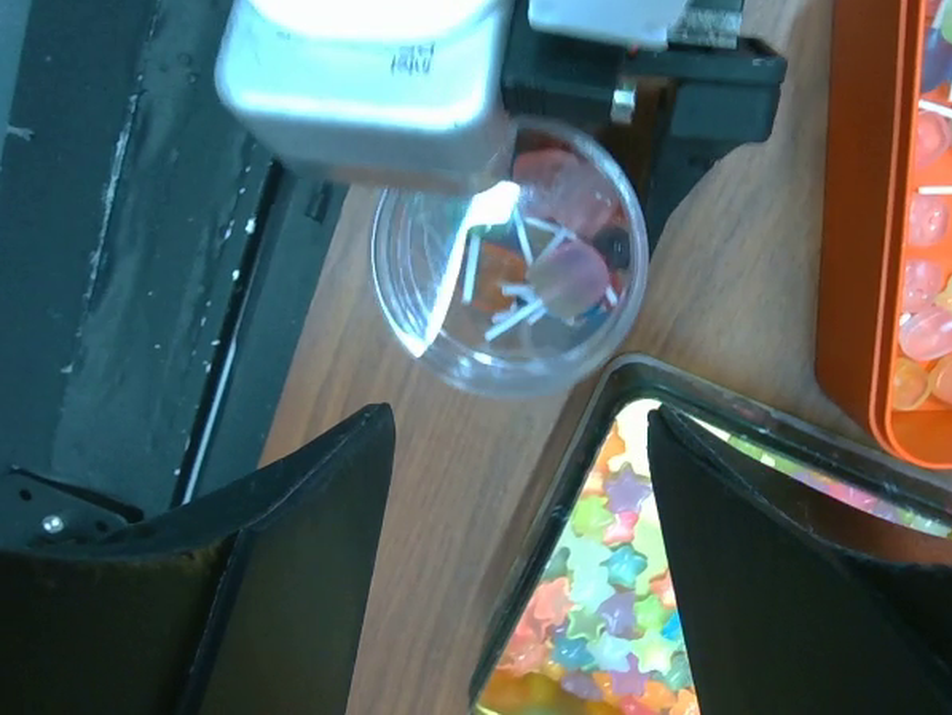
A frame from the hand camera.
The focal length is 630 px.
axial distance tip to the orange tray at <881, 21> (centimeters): 12.6
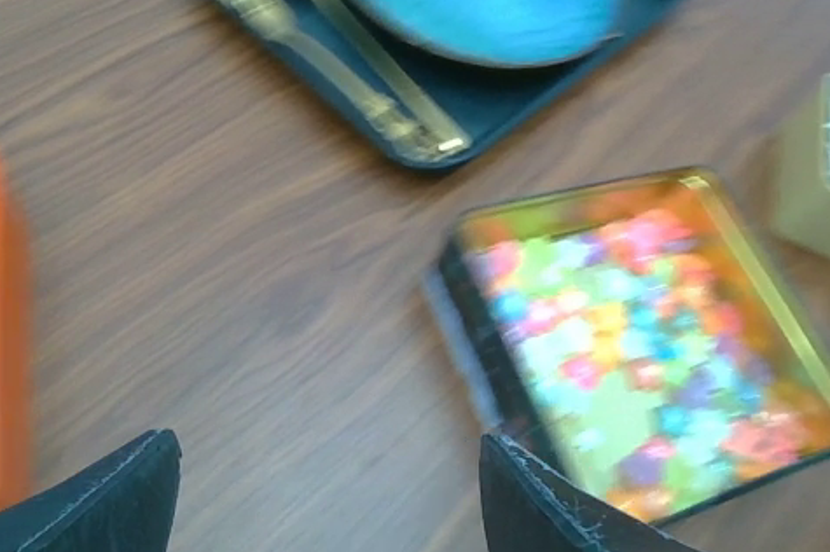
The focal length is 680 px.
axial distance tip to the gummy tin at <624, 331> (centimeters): 17.6
